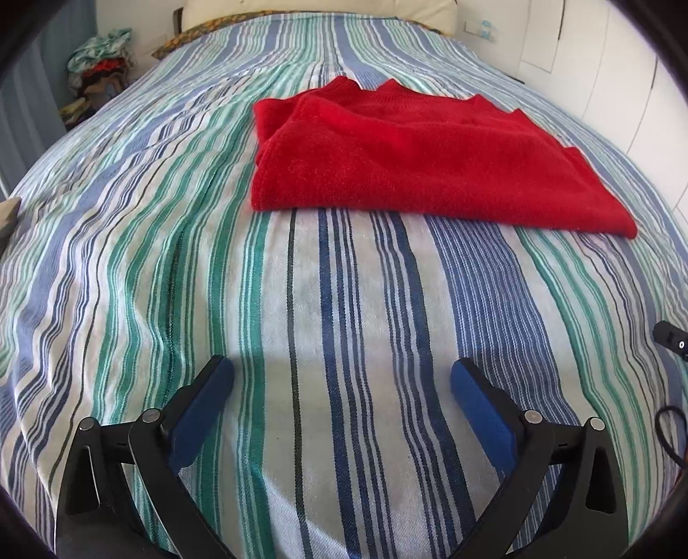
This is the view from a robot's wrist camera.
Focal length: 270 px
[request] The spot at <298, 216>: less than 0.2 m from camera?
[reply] yep
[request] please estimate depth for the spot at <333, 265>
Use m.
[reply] ~0.116 m
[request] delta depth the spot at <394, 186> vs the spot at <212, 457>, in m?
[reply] ~0.062 m
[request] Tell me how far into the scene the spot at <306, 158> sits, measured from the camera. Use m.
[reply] ~0.133 m
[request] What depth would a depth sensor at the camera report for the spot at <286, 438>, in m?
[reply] ~0.076 m
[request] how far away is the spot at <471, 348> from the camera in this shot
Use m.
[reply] ~0.096 m
